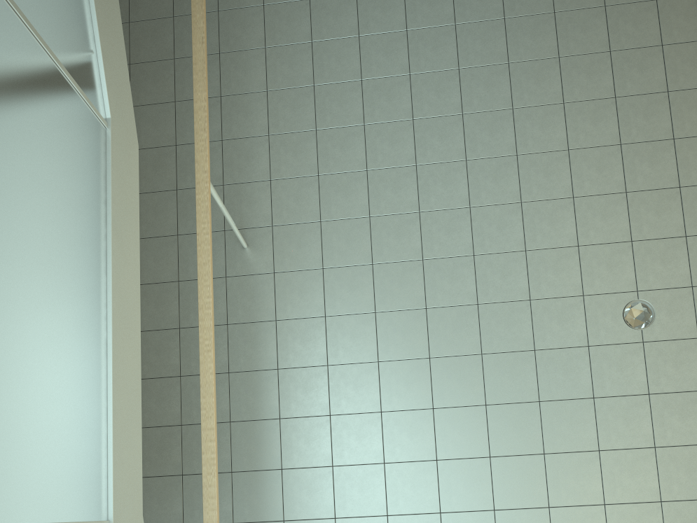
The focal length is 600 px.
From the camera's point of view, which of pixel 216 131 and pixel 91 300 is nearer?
pixel 91 300

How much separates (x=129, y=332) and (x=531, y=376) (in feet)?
7.86

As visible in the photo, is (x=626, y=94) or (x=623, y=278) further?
(x=626, y=94)

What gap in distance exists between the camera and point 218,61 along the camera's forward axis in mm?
4690

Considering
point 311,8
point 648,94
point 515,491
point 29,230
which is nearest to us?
point 29,230

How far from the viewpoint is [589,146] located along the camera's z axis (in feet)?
13.7

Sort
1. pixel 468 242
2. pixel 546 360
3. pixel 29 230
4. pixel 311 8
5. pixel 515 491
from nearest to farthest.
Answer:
pixel 29 230
pixel 515 491
pixel 546 360
pixel 468 242
pixel 311 8

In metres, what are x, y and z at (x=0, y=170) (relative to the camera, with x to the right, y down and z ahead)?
(-0.96, -0.24, 1.78)

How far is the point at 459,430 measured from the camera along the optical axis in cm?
353

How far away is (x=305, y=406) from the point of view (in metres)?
3.68

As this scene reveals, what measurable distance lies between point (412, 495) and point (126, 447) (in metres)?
1.90

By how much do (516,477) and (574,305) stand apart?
113 centimetres

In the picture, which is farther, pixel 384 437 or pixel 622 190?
pixel 622 190

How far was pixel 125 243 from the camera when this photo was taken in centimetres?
247

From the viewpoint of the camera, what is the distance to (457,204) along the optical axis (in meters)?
4.11

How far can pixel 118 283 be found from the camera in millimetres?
2339

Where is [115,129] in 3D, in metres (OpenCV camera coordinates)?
(-0.91, -0.49, 2.58)

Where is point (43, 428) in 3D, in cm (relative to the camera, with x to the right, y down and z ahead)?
(-90, 47, 169)

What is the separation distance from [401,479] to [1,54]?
273cm

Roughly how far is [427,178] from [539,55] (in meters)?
1.10

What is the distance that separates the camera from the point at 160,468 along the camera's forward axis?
11.8ft

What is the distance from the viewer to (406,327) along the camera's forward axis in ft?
12.5

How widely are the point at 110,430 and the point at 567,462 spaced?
2623 millimetres
